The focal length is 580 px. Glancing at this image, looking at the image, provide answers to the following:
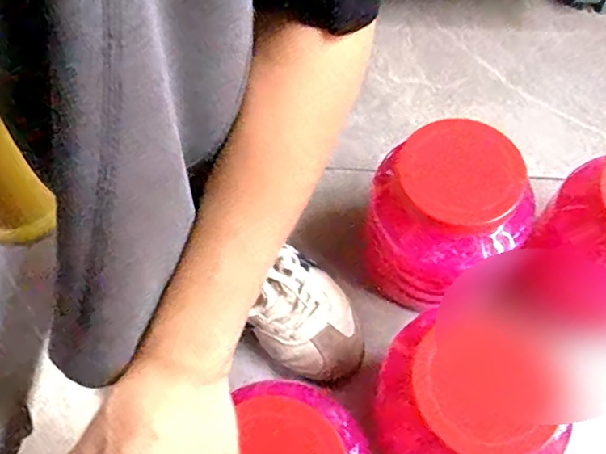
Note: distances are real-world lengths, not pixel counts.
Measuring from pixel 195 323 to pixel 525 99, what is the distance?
1.593ft

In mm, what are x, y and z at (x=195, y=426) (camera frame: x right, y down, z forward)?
(-60, 111, 324)

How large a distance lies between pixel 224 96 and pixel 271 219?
73mm

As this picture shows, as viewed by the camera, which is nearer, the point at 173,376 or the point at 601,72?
the point at 173,376

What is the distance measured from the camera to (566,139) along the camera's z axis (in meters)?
0.611

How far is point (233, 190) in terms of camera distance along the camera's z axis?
30.0 centimetres

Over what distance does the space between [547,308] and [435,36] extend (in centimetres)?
36.2

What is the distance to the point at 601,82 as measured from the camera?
647 millimetres

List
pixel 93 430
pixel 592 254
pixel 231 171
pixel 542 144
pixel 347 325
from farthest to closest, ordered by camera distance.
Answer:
pixel 542 144, pixel 347 325, pixel 592 254, pixel 93 430, pixel 231 171

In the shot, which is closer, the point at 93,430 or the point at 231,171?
the point at 231,171

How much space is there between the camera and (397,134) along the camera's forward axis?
2.084 ft

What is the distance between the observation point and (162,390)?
31.8cm

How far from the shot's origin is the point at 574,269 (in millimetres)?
464

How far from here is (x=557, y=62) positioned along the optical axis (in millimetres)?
663

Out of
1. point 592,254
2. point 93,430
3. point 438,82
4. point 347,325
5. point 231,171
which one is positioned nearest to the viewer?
point 231,171

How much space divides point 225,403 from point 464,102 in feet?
1.454

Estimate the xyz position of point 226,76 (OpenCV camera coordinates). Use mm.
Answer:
(-34, -68, 261)

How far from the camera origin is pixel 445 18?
2.306ft

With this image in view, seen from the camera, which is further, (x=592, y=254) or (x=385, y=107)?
(x=385, y=107)

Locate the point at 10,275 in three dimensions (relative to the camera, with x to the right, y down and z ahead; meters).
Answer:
(-0.290, 0.048, 0.574)

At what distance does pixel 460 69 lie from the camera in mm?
664

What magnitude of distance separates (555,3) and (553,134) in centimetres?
19.4

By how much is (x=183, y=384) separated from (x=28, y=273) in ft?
1.074
